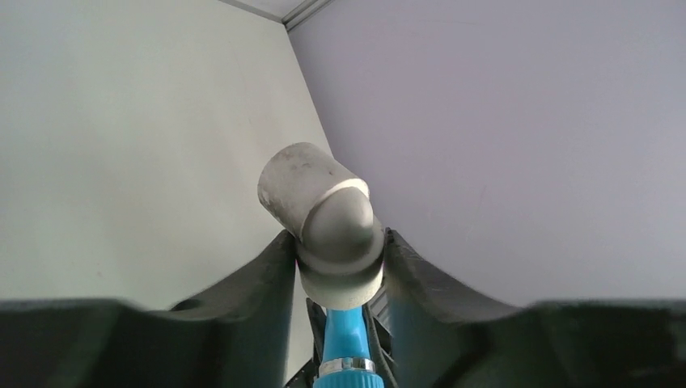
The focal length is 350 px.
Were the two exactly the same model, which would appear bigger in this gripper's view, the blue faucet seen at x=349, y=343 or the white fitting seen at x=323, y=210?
the white fitting
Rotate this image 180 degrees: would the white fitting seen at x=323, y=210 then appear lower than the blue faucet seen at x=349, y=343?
yes
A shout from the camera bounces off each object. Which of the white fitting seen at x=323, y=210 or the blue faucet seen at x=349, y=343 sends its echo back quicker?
the white fitting
